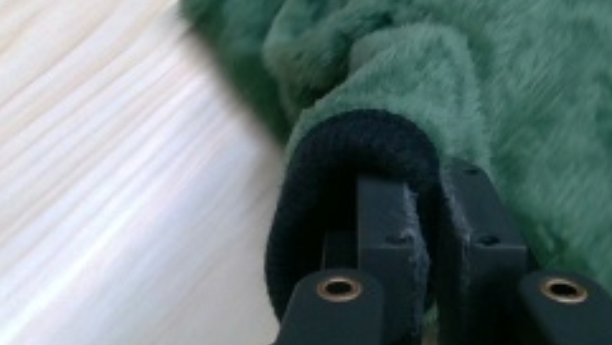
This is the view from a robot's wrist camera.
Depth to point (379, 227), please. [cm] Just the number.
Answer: 8.2
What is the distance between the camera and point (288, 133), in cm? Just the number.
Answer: 21.6
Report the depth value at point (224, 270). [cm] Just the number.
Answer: 18.5
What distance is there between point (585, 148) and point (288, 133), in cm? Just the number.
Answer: 11.9
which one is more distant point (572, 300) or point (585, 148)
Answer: point (585, 148)
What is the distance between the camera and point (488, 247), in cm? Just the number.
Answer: 7.4
